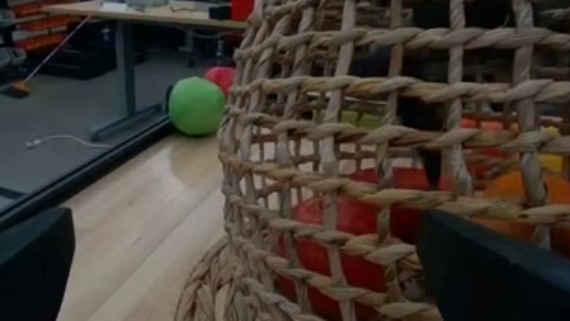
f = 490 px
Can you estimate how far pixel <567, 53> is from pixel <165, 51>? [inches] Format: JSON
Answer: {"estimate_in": 177.7}
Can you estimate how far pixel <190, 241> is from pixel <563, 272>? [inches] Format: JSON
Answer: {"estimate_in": 13.9}
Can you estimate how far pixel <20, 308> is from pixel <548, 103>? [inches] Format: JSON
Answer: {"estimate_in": 6.0}
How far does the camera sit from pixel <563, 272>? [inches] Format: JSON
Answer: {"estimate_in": 3.2}
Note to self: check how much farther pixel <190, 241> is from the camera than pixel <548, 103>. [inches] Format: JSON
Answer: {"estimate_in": 10.0}
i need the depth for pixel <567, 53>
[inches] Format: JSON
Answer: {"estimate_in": 6.2}
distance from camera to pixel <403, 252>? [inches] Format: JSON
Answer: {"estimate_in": 6.4}
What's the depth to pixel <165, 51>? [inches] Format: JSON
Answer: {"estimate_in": 173.2}
